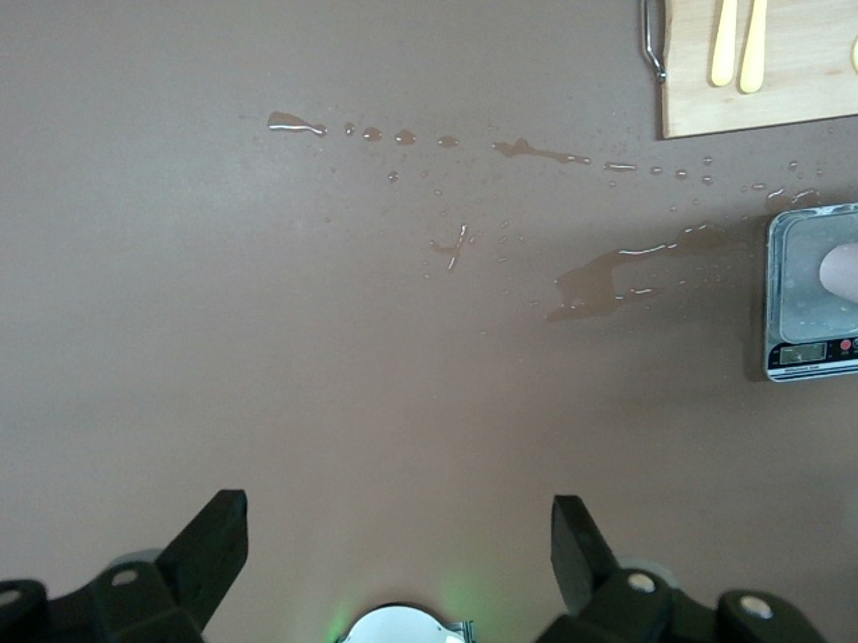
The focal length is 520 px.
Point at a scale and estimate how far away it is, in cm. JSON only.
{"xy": [811, 324], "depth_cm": 58.9}
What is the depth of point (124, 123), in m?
0.563
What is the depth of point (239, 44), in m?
0.545
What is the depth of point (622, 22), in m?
0.544
